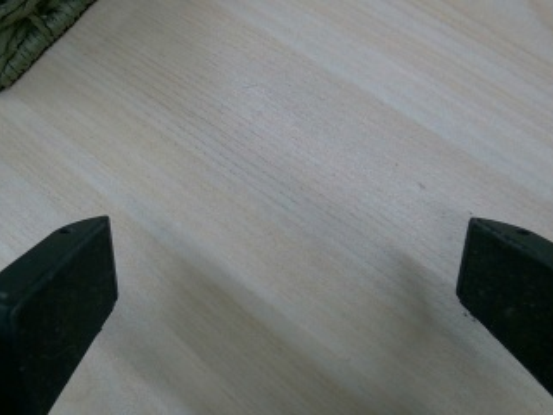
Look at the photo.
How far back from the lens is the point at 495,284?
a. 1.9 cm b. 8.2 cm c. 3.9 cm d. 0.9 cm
b. 8.2 cm
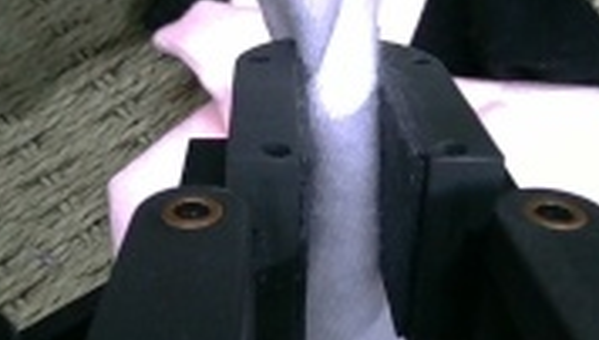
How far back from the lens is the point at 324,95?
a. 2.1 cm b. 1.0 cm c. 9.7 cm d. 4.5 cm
c. 9.7 cm
